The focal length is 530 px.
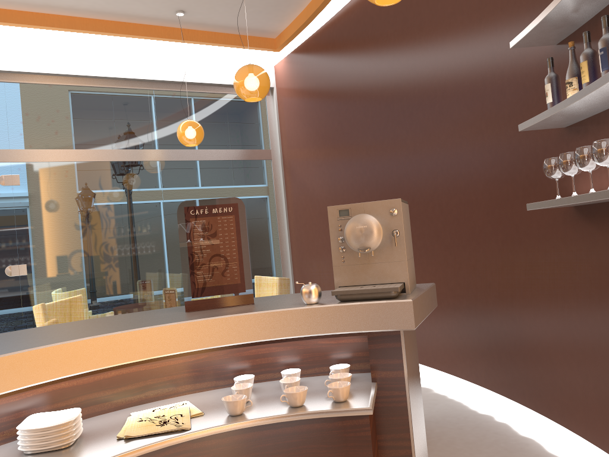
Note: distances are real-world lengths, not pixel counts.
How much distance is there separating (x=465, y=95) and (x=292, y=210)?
11.8ft

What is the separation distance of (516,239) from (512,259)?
0.15m

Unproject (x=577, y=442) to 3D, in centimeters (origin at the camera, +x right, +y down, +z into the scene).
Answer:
(160, 125, 309)

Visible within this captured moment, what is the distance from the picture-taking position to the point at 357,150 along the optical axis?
5634 millimetres

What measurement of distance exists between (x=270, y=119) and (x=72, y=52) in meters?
2.60

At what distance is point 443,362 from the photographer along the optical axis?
451 centimetres

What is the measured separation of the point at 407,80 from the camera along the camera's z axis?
469 centimetres

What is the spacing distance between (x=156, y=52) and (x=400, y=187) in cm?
369

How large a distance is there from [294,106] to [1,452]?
594cm

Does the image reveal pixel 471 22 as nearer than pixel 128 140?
Yes

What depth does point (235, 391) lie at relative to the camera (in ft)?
5.52

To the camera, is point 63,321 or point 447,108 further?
point 63,321

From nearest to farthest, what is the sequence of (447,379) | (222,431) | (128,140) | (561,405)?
1. (222,431)
2. (561,405)
3. (447,379)
4. (128,140)

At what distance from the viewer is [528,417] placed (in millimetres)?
3562

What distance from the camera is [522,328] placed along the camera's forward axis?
3440 mm

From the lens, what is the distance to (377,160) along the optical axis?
528cm

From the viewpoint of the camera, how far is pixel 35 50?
5.95 metres

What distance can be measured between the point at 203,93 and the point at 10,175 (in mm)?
2513

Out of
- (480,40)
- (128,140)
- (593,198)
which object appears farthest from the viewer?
(128,140)

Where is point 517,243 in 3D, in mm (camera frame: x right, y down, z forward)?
(1377, 94, 3407)

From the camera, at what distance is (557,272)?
3.01 metres

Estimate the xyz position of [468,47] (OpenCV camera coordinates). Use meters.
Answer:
(1.18, -1.30, 3.80)

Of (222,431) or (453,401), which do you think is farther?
(453,401)
